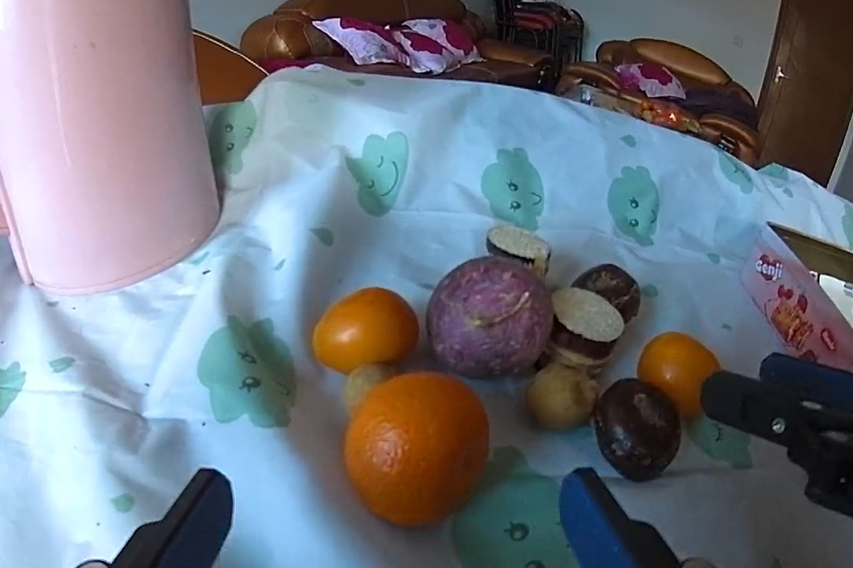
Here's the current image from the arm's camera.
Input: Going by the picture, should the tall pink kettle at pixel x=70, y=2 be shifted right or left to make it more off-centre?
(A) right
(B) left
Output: (B)
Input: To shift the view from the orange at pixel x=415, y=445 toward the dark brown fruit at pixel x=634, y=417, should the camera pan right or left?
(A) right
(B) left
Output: (A)
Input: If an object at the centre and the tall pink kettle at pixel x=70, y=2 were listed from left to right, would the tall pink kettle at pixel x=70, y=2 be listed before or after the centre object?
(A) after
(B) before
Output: (B)
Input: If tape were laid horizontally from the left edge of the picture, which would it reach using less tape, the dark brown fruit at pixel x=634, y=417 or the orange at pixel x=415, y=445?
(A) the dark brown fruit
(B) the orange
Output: (B)
